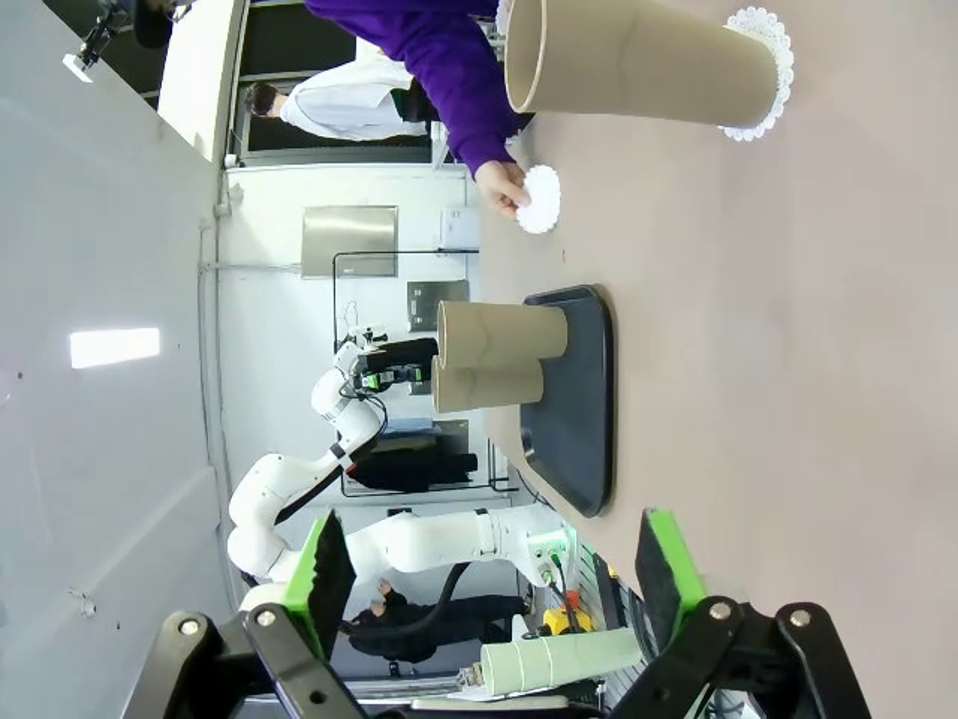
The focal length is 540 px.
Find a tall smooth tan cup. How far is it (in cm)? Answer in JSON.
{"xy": [481, 336], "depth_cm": 64.9}
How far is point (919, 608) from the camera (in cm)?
18.4
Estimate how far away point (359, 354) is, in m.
1.11
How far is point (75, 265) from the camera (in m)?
2.10
